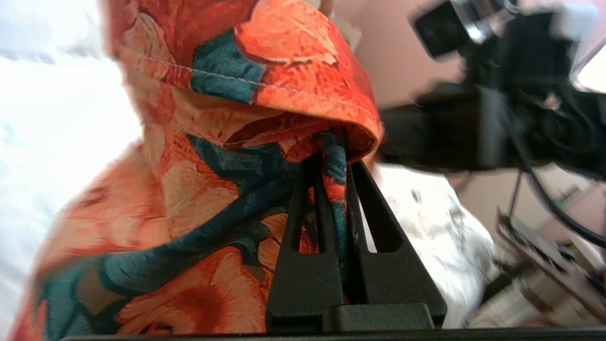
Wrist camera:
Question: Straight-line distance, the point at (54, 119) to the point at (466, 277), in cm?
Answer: Roughly 120.2 cm.

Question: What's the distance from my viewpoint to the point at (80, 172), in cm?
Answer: Roughly 48.9 cm from the viewpoint.

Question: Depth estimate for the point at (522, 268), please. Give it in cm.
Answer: The camera is 121.3 cm from the point at (522, 268).

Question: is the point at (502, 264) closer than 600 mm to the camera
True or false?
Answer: False

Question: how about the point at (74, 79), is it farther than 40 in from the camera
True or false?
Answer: False

